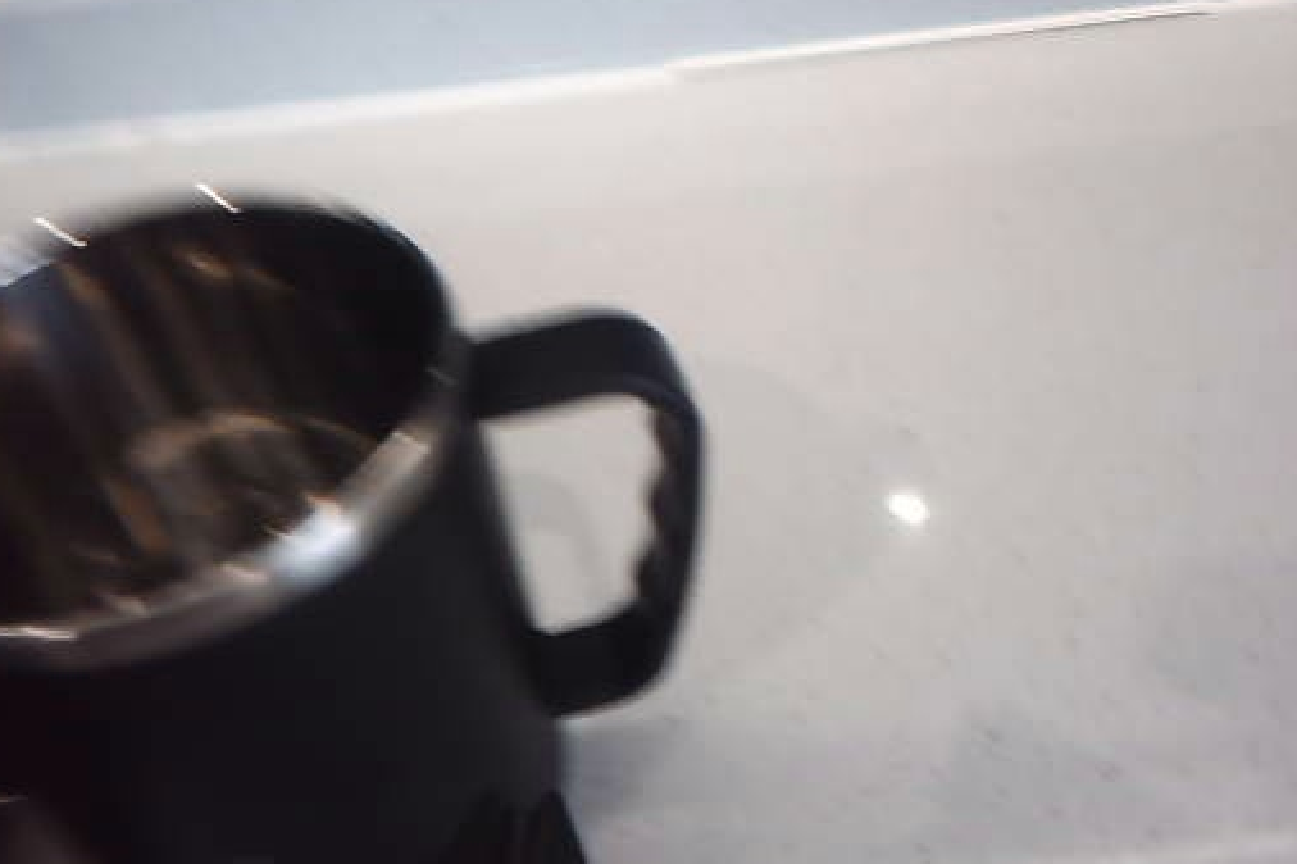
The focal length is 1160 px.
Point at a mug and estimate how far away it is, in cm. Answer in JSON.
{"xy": [170, 488], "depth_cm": 19.0}
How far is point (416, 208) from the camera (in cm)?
38.0
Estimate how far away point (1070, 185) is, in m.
0.359
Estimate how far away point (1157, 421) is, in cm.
28.1
